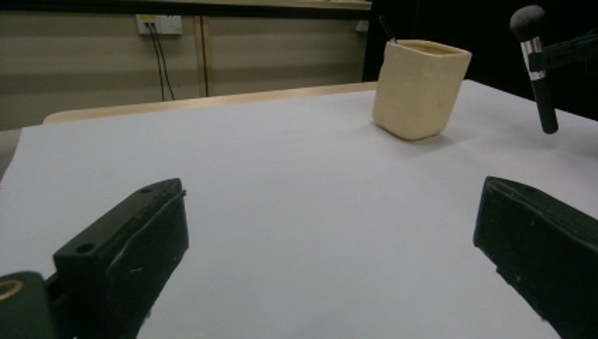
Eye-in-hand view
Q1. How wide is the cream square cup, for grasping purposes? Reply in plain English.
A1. The span of the cream square cup from edge to edge is 9 cm.

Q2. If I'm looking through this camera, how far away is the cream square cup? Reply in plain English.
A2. The camera sees the cream square cup at a depth of 34 cm.

